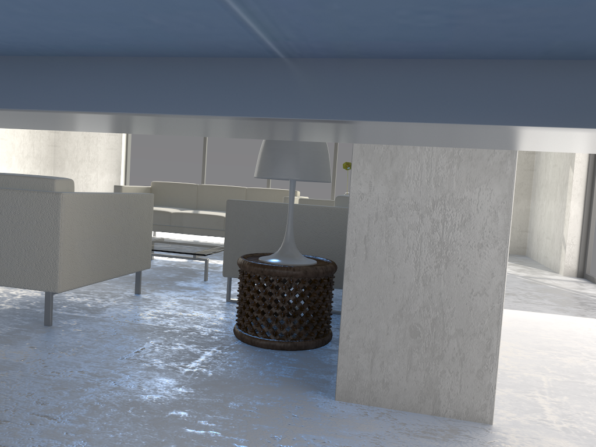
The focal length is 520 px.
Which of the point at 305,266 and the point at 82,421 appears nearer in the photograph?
the point at 82,421

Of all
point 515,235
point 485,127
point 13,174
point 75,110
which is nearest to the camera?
point 485,127

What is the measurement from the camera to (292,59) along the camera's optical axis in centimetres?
30

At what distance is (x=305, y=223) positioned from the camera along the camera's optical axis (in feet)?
9.16

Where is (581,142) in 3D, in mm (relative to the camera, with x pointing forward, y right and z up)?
(326, 179, 51)

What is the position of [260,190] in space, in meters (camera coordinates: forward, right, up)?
(5.55, -0.40, 0.36)

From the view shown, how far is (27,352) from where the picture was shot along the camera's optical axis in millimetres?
1936

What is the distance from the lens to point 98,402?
155cm

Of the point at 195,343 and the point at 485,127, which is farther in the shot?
the point at 195,343

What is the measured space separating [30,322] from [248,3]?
97.2 inches

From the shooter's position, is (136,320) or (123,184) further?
(123,184)

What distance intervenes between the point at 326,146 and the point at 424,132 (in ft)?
6.39

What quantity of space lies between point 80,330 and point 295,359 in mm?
959

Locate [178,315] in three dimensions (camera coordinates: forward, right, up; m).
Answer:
(2.61, -0.60, -0.46)

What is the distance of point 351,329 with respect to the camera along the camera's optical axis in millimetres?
1646

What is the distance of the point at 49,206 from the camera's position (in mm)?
2229

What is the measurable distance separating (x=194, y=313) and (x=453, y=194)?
62.8 inches

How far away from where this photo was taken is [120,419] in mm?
1448

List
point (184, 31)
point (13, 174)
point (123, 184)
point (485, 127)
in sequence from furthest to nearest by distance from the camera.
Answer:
point (123, 184)
point (13, 174)
point (485, 127)
point (184, 31)

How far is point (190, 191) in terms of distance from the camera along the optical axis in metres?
5.73

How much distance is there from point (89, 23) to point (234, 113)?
0.09 metres

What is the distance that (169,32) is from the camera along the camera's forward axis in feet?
0.88

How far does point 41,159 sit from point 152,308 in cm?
622
